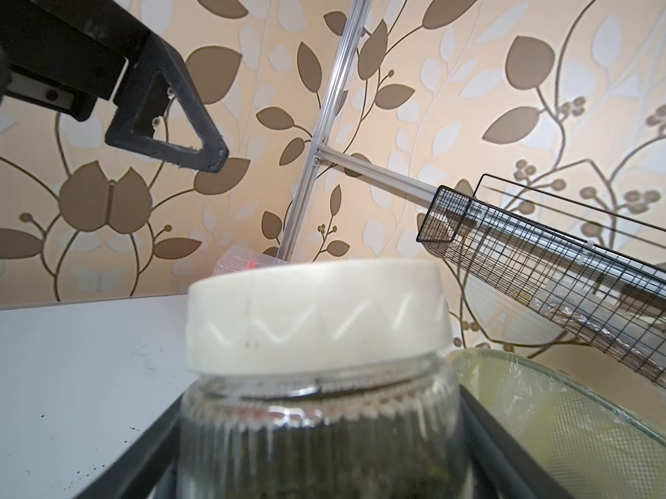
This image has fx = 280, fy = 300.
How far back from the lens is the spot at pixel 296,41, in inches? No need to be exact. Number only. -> 27
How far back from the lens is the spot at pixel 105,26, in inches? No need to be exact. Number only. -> 6
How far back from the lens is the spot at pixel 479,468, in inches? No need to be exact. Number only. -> 3
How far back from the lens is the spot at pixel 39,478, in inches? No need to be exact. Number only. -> 12
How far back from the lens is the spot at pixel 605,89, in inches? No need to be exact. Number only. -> 18
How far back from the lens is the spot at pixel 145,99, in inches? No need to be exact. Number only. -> 6
